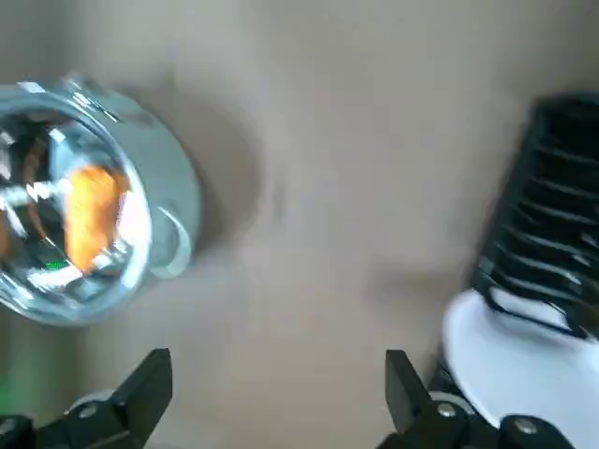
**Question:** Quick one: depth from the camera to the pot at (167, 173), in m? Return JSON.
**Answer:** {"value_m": 0.403}

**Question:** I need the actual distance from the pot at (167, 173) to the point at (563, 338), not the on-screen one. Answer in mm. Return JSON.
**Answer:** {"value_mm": 475}

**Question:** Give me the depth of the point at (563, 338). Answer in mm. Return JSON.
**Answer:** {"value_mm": 396}

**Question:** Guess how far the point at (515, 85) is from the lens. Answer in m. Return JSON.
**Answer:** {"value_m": 0.385}

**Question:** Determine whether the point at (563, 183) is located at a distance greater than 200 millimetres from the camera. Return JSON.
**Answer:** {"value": true}

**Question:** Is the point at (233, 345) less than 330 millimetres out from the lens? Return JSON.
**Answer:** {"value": false}

